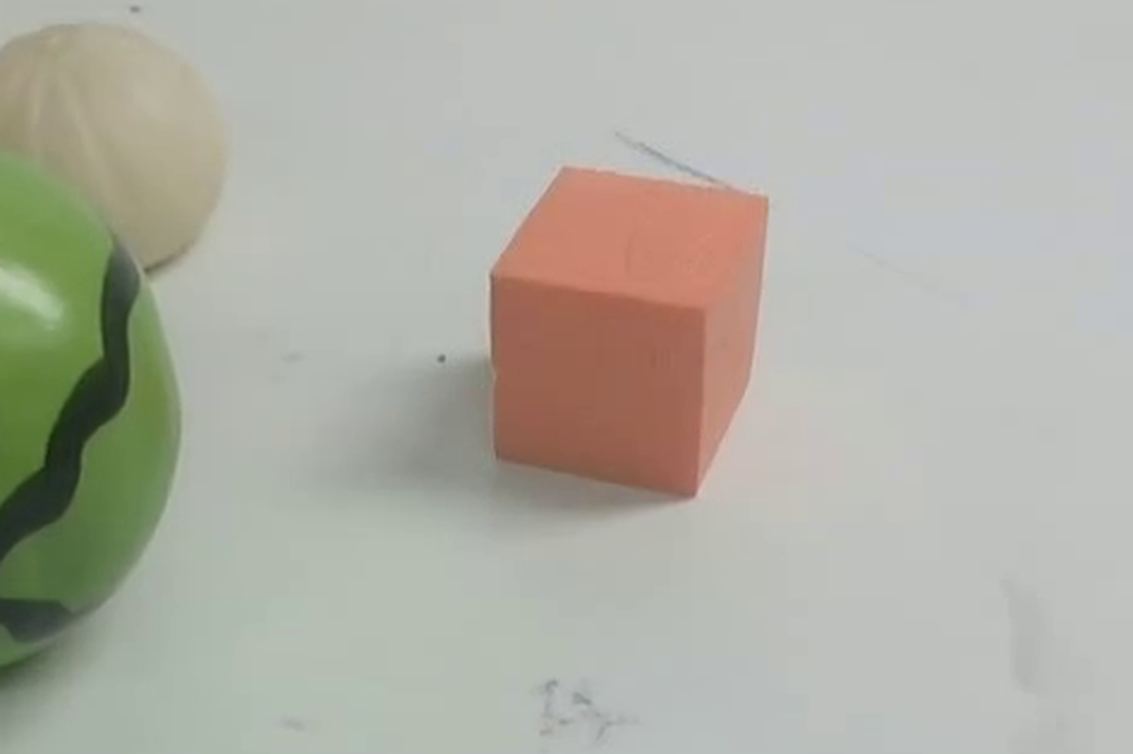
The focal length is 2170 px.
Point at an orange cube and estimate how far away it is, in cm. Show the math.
Position in the image: (626, 276)
Opposite edges: (595, 477), (645, 178)
Apparent span = √((645 - 595)² + (477 - 178)²) = 303 px
True span ≈ 4.7 cm
Depth = focal length × true span / apparent span = 2170 × 4.7 / 303 = 33.7 cm
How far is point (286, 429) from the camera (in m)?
0.359
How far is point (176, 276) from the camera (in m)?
0.399
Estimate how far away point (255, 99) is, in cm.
44.4
